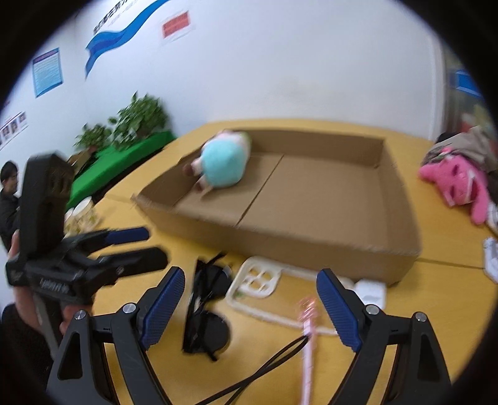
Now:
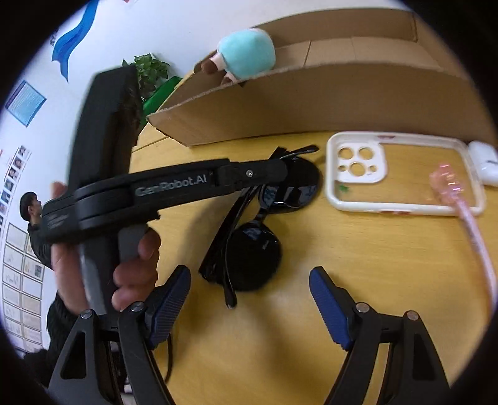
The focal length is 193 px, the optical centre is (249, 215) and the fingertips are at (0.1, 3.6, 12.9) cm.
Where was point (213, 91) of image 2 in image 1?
[177, 213]
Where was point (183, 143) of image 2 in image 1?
[155, 223]
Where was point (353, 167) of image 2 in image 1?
[253, 283]
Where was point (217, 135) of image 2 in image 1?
[178, 232]
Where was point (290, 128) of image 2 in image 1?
[227, 247]
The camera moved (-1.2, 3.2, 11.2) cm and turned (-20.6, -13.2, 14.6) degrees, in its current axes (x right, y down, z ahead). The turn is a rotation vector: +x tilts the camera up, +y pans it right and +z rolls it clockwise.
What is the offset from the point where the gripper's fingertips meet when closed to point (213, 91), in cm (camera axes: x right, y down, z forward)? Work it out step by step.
In image 1: (177, 213)
Lens distortion: too large to triangulate
Estimated depth ~ 14.4 cm
Right of the camera ~ -3.2 cm
Down from the camera ~ -11.1 cm
Offset = (right, down, depth) - fingertips = (-3.2, -11.1, 14.4) - (0.1, 3.6, 12.9) = (-3.3, -14.7, 1.5) cm
Between the fingers? no
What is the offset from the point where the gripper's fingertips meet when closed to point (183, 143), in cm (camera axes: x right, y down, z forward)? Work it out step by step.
In image 1: (155, 223)
Lens distortion: too large to triangulate
Estimated depth ~ 26.1 cm
Right of the camera ~ -9.9 cm
Down from the camera ~ -10.7 cm
Offset = (right, down, depth) - fingertips = (-9.9, -10.7, 26.1) - (0.1, 3.6, 12.9) = (-10.0, -14.3, 13.2) cm
Between the fingers? no
